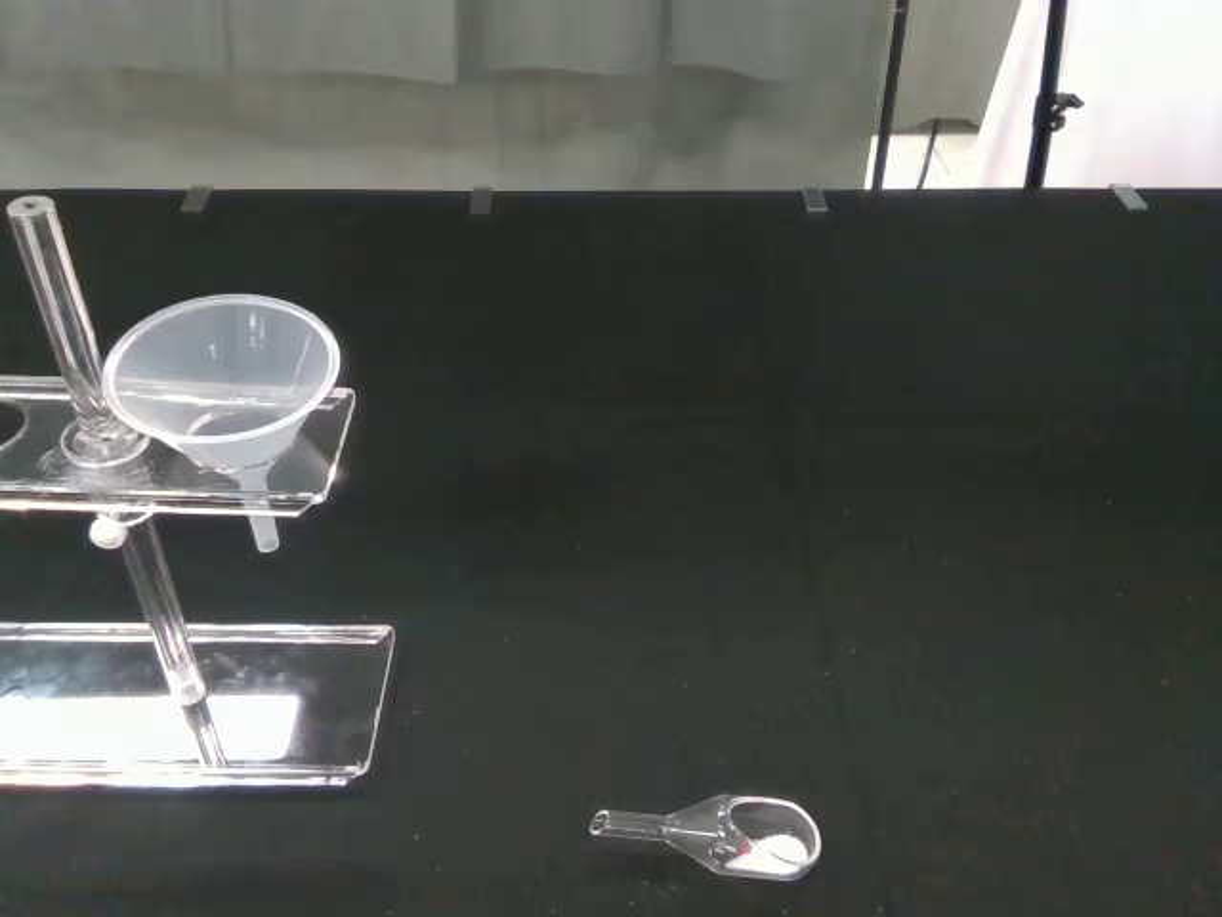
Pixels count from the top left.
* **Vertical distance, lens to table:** 0.490 meters.
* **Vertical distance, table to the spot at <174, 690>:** 0.017 meters.
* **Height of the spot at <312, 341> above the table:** 0.219 meters.
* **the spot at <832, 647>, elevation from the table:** 0.000 meters.
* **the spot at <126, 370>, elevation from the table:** 0.217 meters.
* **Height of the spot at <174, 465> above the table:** 0.177 meters.
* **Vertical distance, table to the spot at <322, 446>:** 0.178 meters.
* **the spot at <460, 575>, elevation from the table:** 0.000 meters.
